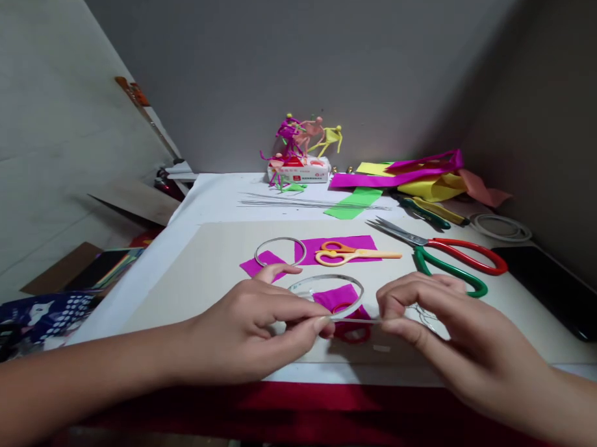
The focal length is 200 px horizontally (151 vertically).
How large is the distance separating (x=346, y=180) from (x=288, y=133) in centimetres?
19.9

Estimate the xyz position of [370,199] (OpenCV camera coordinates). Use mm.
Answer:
(171, -74, 467)

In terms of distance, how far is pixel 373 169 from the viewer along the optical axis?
0.54m

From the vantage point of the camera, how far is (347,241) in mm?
346

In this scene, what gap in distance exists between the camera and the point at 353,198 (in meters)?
0.48

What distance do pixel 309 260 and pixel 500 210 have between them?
0.43 m

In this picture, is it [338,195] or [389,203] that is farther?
[338,195]

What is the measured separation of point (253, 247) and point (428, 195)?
15.79 inches

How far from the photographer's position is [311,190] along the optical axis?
1.741 feet

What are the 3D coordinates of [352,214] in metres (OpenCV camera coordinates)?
(0.117, -0.025, 0.425)

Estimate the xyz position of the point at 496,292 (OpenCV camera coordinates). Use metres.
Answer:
(0.259, 0.120, 0.240)

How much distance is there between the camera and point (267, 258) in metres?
0.33

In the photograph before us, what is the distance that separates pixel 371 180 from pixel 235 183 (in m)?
0.37

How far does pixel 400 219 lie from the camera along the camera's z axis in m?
0.40

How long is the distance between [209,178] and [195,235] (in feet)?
1.08

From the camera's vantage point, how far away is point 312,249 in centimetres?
33.6

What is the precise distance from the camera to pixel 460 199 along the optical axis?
44.1 centimetres

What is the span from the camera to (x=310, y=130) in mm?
474

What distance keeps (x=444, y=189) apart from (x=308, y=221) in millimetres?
320
